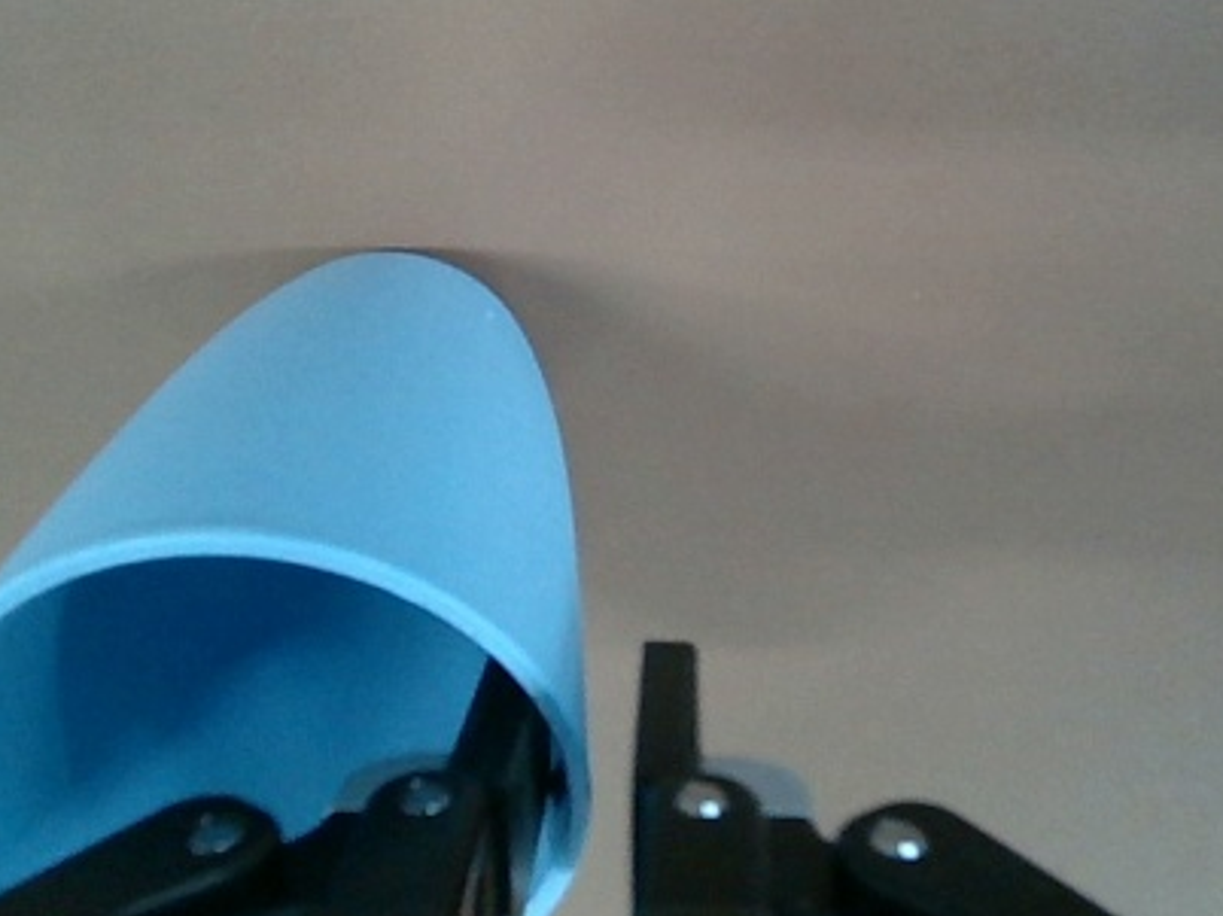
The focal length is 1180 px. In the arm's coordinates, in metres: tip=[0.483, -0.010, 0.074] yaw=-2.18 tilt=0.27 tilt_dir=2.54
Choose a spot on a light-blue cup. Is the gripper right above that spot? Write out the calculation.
Light-blue cup: at (263, 604)
Where the gripper would land: (602, 716)
Offset right in the picture ≈ -0.060 m
Offset up in the picture ≈ -0.007 m (measured parallel to the ground, though from here the point appears above the landing spot)
Picture right, in the arm's axes = (cos(yaw), sin(yaw)) = (cos(-2.18), sin(-2.18)) = (-0.572, -0.820)
Picture up, in the arm's axes = (-sin(yaw), cos(yaw)) = (0.820, -0.572)
Move = offset right × picture right + offset up × picture up = -0.060 × (-0.572, -0.820) + (-0.007) × (0.820, -0.572) = (0.029, 0.053) m
New position = tip + move = (0.483, -0.010) + (0.029, 0.053) = (0.512, 0.043) m
Length of the move = √(0.029² + 0.053²) = 0.060 m
Lined up (within 0.02 m)? 0.060 ≥ 0.02, so no
